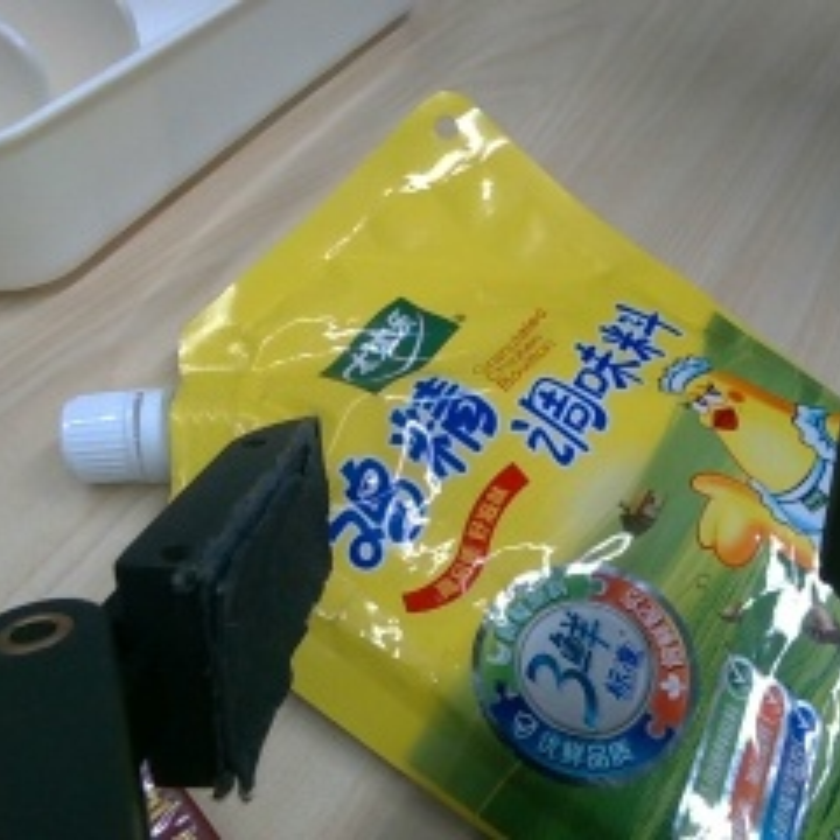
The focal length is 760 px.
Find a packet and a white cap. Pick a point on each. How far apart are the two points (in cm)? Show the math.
Packet: at (586, 649), depth ≈ 14.8 cm
White cap: at (117, 435), depth ≈ 16.0 cm
Difference across the image ≈ 10.6 cm
Depth difference = 16.0 - 14.8 = 1.2 cm
Distance = sqrt(difference across the image^2 + depth difference^2) = sqrt(10.6^2 + 1.2^2) = 10.7 cm
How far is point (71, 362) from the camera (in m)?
0.19
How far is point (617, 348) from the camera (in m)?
0.20
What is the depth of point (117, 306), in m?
0.20
